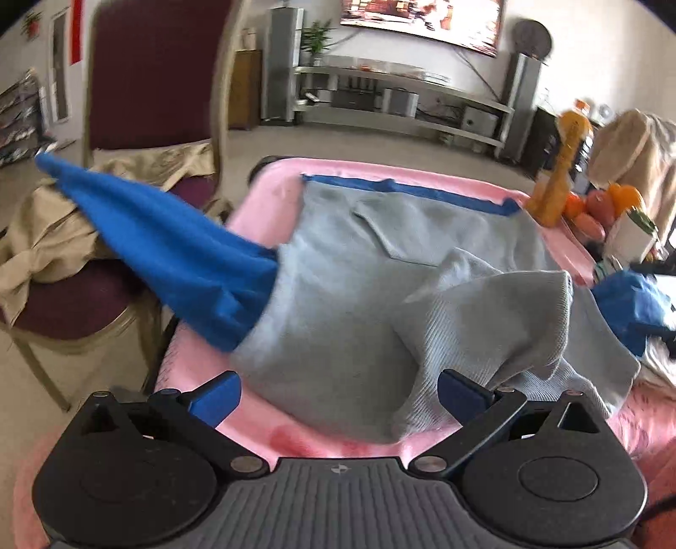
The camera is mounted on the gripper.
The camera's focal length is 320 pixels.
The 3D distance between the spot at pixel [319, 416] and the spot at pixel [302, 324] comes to ten centimetres.
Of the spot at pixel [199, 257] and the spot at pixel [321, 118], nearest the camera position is the spot at pixel [199, 257].
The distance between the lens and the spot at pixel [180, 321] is thirty centimetres.
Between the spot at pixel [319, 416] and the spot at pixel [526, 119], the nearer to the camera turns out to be the spot at pixel [319, 416].
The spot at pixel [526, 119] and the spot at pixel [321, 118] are one hundred sixty-one centimetres apart.
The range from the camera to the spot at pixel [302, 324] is thirty centimetres.
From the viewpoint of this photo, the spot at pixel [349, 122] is two hundred fourteen centimetres away.
